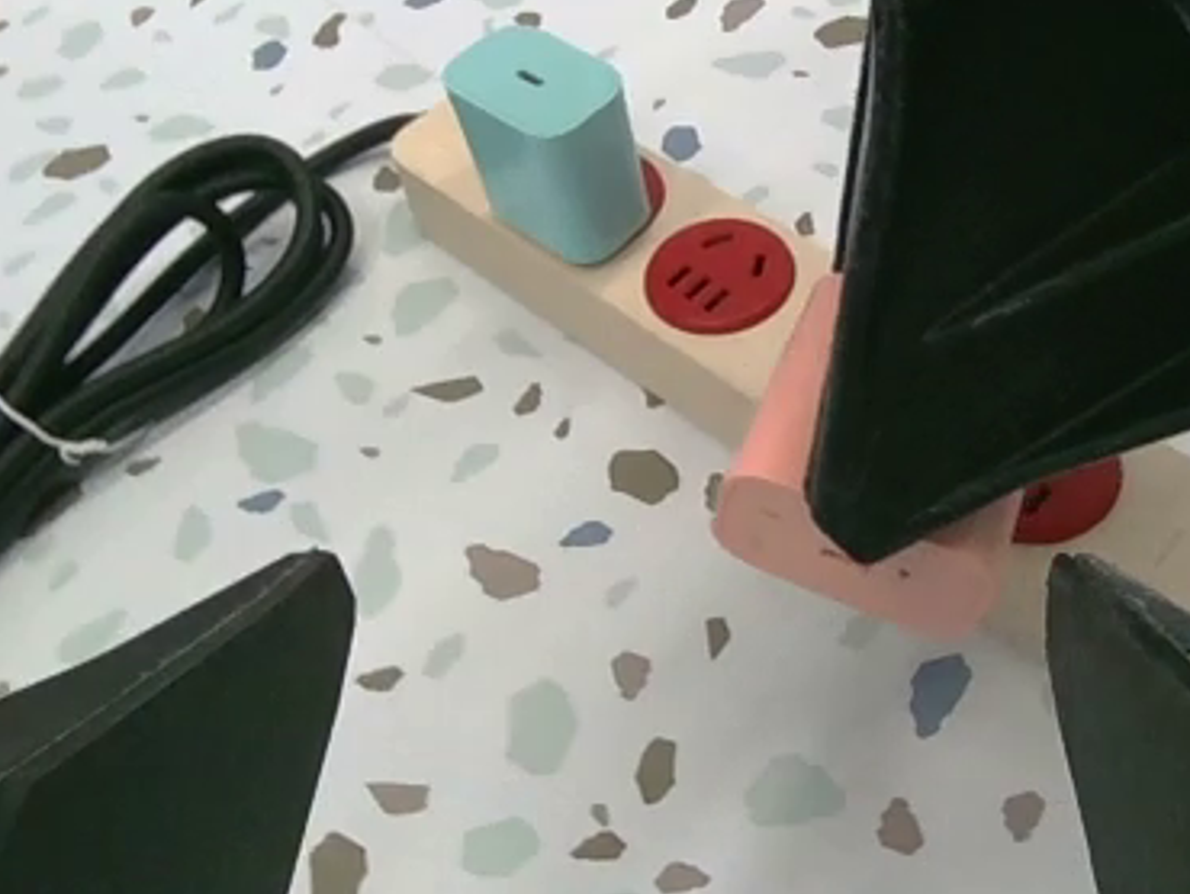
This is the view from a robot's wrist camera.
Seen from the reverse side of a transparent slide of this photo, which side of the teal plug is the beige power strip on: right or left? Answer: Left
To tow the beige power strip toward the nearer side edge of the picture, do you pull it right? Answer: Yes
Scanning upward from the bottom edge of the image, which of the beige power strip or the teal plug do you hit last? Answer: The teal plug
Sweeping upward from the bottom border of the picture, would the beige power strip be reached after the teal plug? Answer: No
